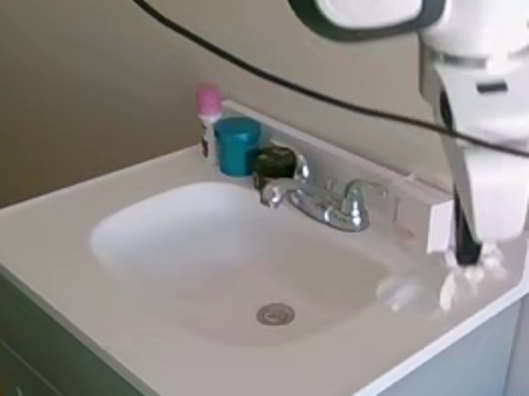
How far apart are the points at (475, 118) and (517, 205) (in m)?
0.073
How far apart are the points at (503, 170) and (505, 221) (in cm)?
4.0
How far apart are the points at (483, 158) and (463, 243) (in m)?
0.154
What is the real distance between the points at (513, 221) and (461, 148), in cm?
6.8
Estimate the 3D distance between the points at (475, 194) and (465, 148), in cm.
3.4
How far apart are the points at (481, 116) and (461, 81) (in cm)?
3.5
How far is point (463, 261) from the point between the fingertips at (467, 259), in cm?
1.0
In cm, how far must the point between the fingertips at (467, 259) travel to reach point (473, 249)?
2.2
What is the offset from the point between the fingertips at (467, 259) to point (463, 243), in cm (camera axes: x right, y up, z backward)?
-0.7, 1.2, 2.8
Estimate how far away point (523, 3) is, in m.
0.543
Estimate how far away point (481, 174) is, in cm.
56.0
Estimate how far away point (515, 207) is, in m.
0.575
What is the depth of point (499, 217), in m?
0.579
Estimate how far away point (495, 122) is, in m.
0.542
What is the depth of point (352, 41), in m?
0.551
